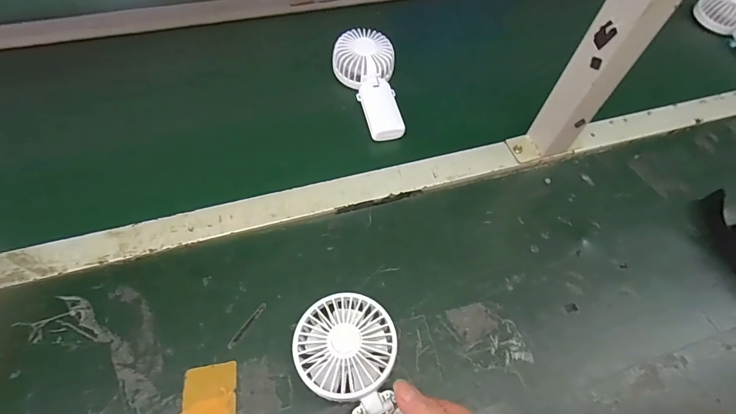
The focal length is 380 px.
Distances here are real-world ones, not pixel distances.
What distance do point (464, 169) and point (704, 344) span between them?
0.299m

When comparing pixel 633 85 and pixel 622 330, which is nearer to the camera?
pixel 622 330

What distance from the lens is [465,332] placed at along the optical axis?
382 millimetres

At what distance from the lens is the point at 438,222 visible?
447mm

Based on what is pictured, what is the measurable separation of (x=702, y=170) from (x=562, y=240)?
0.223m

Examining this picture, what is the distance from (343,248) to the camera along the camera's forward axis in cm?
42.6

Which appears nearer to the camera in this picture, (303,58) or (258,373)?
(258,373)

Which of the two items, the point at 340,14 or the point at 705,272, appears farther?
the point at 340,14

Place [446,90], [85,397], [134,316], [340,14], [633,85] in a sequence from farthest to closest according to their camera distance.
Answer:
[633,85] > [340,14] > [446,90] > [134,316] > [85,397]

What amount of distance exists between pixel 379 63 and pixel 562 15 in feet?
0.979

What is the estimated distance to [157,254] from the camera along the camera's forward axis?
1.332 feet

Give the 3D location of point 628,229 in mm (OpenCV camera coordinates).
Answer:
(309, 26, 455)

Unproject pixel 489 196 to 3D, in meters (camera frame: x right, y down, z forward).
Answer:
(0.149, -0.013, 0.472)

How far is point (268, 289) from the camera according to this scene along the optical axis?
0.396 meters

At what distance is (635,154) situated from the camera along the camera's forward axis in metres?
0.516

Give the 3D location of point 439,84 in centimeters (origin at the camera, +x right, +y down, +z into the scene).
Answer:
(11.6, -19.9, 62.5)

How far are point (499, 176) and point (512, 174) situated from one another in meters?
0.017

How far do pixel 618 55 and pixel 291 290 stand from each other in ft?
1.288

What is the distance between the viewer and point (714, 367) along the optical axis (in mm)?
370

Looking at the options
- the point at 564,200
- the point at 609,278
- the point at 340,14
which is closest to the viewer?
the point at 609,278

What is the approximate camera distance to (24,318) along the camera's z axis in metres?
0.360

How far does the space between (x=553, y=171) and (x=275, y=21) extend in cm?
50.5

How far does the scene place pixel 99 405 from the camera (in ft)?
1.090
